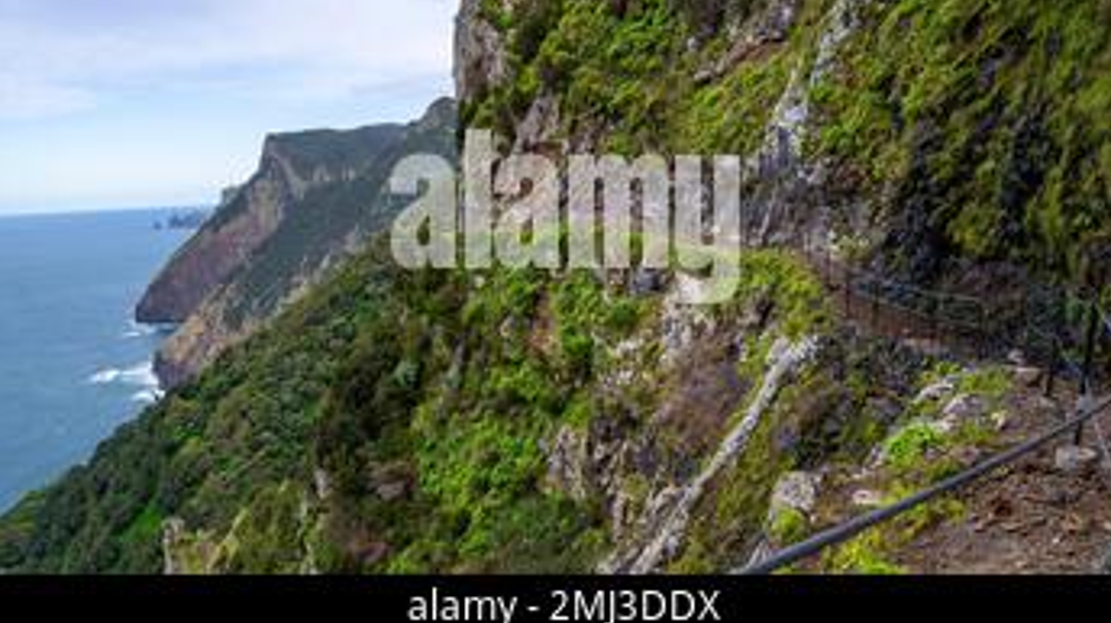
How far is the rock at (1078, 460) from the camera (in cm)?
649.2
